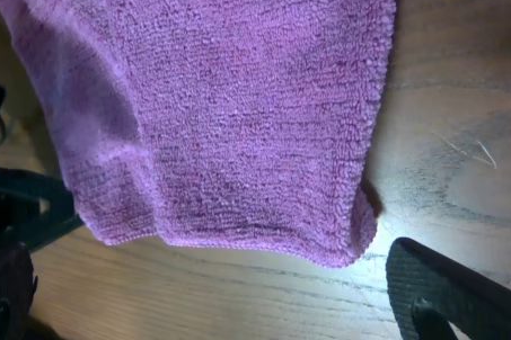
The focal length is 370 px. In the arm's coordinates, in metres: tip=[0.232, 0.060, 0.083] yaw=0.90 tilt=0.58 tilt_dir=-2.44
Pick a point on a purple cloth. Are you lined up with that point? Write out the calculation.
Purple cloth: at (202, 41)
Spot straight below the gripper: (311, 160)
Gap right in the picture ≈ -0.061 m
Gap up in the picture ≈ 0.051 m
Picture right, in the arm's axes = (cos(yaw), sin(yaw)) = (cos(0.90), sin(0.90)) = (0.622, 0.783)
Picture up, in the arm's axes = (-sin(yaw), cos(yaw)) = (-0.783, 0.622)
Move = gap right · picture right + gap up · picture up = -0.061 · (0.622, 0.783) + 0.051 · (-0.783, 0.622) = (-0.078, -0.016) m
New position = tip + move = (0.232, 0.060) + (-0.078, -0.016) = (0.154, 0.044) m
Distance to move = √((-0.078)² + (-0.016)²) = 0.080 m
Lined up (within 0.02 m)? 0.080 ≥ 0.02, so no
